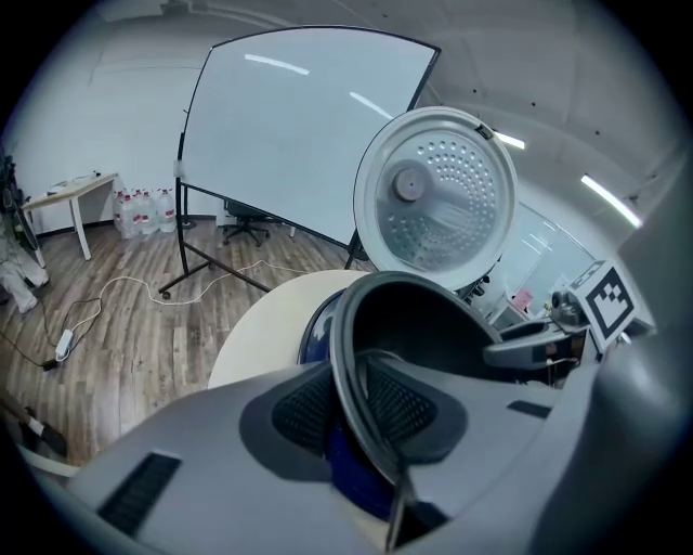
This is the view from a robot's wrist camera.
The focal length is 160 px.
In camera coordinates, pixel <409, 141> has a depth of 16 cm.
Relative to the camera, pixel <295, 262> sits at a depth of 192 cm.
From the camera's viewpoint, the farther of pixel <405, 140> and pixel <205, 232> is pixel <205, 232>.
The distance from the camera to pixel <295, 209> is 62 cm.
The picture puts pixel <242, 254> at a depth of 168 cm.
